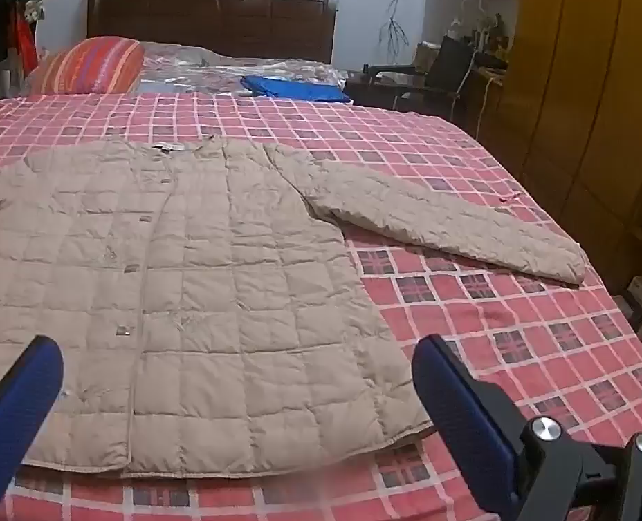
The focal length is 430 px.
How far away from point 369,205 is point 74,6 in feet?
10.33

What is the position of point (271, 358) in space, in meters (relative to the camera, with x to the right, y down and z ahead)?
(-0.042, 0.088, 0.372)

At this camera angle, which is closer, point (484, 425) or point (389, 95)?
point (484, 425)

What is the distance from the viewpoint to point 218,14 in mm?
2605

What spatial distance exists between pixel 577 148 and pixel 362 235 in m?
1.58

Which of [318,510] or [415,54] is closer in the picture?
[318,510]

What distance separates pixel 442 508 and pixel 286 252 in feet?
1.07

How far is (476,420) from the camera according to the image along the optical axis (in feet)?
0.30

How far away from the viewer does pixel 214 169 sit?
64.3 cm

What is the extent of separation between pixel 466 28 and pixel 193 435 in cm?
348.0

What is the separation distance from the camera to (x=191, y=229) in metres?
0.50

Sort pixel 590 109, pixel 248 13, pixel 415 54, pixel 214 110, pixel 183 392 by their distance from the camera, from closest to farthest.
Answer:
pixel 183 392 → pixel 214 110 → pixel 590 109 → pixel 248 13 → pixel 415 54

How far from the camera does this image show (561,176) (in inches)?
67.80

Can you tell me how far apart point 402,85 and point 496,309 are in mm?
2490

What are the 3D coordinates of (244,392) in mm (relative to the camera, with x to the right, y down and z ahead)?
(-60, 110, 339)

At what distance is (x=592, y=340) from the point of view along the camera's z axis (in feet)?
1.56

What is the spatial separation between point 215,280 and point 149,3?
116.13 inches

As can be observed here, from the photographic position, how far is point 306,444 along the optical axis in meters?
0.31

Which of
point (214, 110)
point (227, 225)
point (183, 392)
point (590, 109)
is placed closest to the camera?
point (183, 392)

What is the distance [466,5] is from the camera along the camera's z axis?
9.284ft

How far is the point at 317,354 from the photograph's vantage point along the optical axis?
1.263 ft

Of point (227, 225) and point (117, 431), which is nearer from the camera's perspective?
point (117, 431)

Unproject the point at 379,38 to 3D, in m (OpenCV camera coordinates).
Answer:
(0.516, -1.690, 2.964)
